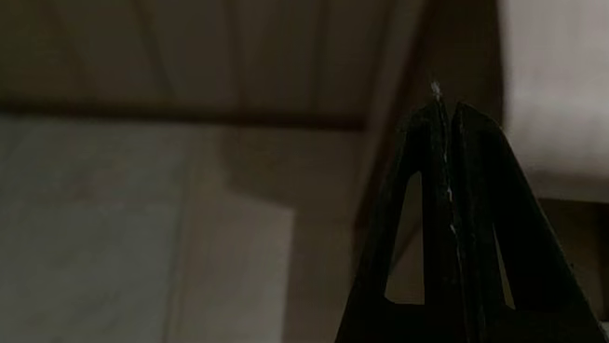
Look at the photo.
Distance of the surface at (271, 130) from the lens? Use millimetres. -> 1129 millimetres
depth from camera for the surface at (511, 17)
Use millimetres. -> 311 millimetres
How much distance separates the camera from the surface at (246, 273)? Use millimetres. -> 1046 millimetres
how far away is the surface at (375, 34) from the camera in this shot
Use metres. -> 0.856 metres
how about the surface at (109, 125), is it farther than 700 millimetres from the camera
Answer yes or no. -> yes
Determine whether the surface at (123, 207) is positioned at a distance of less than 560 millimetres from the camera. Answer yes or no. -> no
